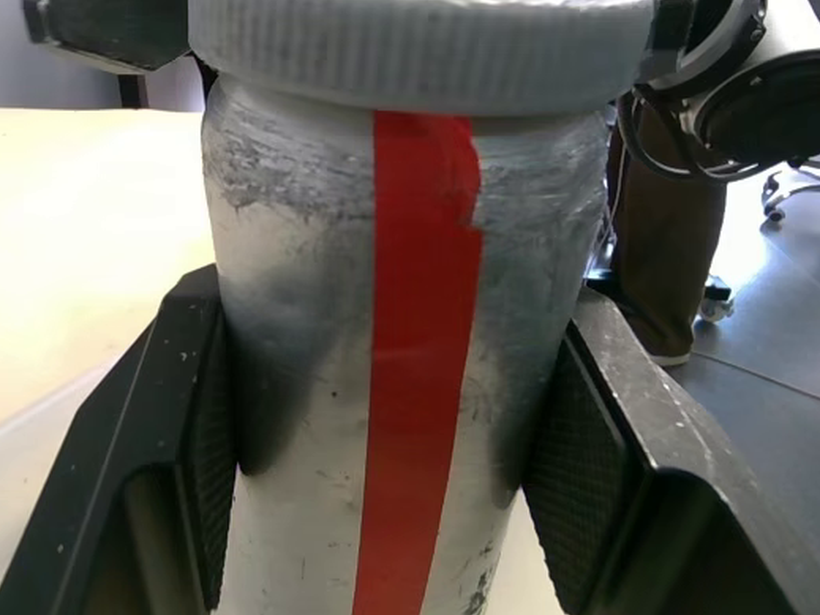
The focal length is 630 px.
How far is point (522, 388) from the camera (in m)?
0.068
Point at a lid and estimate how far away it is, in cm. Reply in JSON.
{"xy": [353, 24], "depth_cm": 5.4}
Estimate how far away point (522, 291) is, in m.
0.062
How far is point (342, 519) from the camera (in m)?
0.075
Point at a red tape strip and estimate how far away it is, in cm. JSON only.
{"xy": [427, 158], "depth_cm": 5.6}
